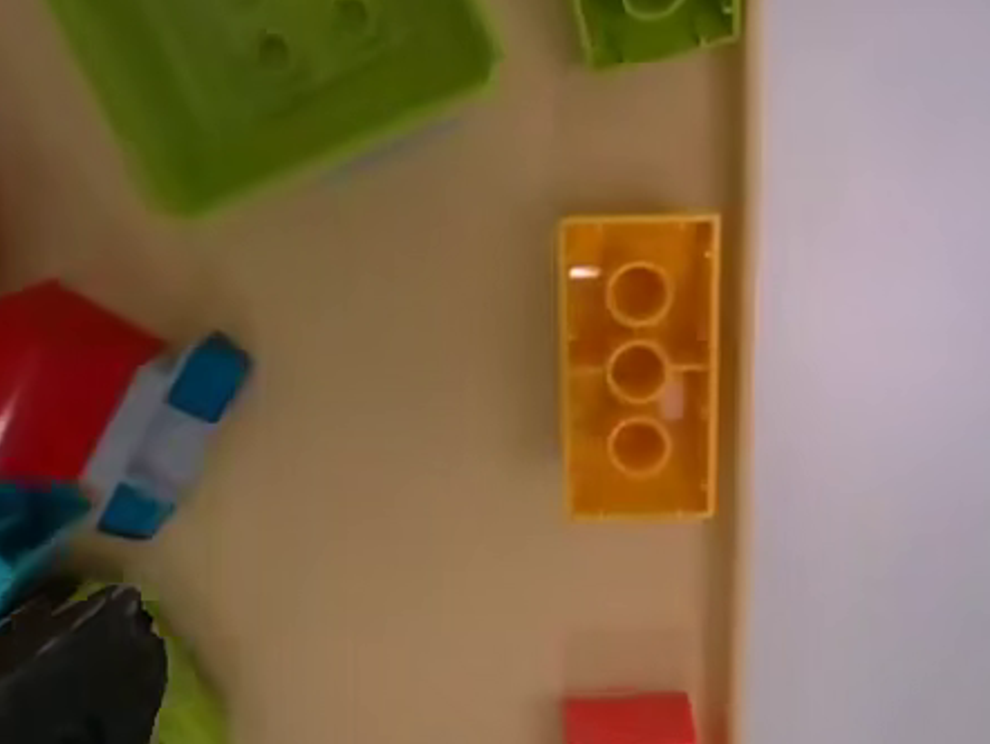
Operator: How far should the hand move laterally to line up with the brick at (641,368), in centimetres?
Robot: 1.4 cm to the right
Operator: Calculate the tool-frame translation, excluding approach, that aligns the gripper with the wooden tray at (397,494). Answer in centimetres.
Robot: 4.2 cm to the left, then 5.5 cm down
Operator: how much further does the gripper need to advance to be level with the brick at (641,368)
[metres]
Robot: 0.087 m
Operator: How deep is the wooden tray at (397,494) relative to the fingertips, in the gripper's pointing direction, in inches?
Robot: 3.9 in
